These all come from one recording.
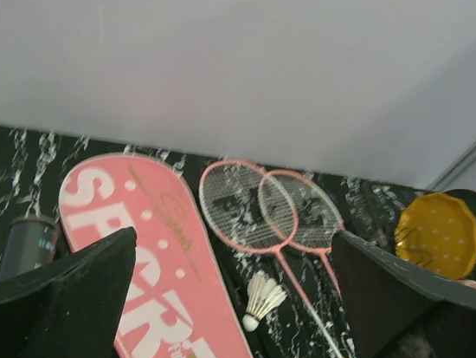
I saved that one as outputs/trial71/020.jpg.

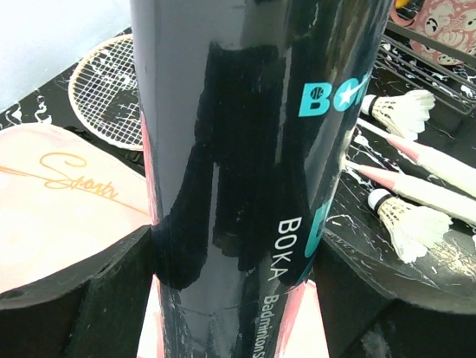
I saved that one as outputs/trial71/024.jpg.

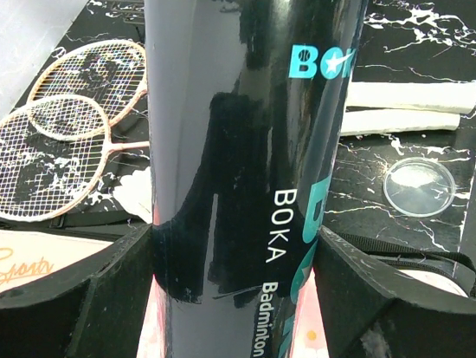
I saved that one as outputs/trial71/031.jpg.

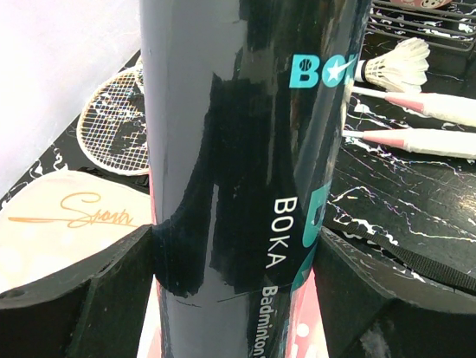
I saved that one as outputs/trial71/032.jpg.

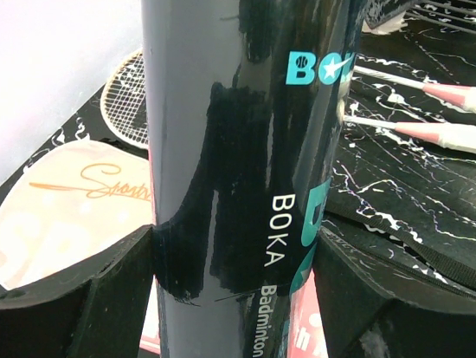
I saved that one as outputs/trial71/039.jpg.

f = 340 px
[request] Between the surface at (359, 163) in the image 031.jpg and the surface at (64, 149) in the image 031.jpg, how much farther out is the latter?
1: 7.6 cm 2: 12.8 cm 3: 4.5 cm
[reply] 2
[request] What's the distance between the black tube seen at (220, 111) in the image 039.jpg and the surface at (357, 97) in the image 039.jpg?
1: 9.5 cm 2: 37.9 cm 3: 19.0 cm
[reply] 2
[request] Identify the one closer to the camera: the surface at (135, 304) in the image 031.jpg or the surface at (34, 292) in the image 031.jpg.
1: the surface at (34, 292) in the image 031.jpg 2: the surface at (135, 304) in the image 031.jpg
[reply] 1
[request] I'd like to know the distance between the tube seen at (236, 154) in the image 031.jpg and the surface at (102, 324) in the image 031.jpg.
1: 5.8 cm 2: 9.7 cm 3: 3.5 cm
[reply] 1
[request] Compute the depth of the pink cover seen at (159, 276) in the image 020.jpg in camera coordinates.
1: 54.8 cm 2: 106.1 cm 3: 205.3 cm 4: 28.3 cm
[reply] 1
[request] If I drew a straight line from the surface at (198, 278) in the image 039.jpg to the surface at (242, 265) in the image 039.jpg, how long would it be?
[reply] 1.7 cm
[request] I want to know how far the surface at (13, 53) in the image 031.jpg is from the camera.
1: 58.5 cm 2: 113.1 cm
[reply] 1
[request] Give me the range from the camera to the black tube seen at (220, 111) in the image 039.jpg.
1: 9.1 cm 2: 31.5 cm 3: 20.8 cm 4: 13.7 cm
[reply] 1
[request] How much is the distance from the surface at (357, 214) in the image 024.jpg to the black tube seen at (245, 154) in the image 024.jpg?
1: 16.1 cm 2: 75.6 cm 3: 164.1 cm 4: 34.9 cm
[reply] 4
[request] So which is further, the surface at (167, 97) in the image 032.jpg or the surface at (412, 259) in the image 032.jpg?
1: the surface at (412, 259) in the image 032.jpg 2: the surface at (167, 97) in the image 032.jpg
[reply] 1
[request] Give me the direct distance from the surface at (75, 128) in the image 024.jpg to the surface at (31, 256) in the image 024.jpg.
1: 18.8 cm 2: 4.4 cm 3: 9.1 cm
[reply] 1
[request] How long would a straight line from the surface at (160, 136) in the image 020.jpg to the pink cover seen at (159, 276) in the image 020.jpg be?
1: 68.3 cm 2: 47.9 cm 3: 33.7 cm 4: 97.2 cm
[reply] 3
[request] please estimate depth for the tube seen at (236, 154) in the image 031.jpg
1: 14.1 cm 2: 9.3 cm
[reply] 2
